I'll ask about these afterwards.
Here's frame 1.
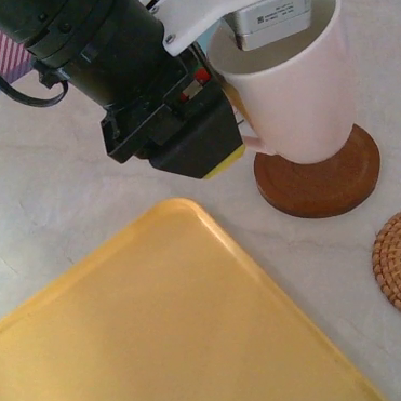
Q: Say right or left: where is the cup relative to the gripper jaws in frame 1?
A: Right
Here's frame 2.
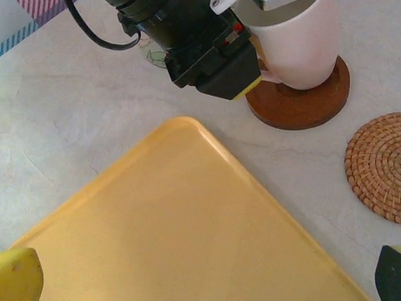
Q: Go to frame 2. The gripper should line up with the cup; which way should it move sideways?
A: Right
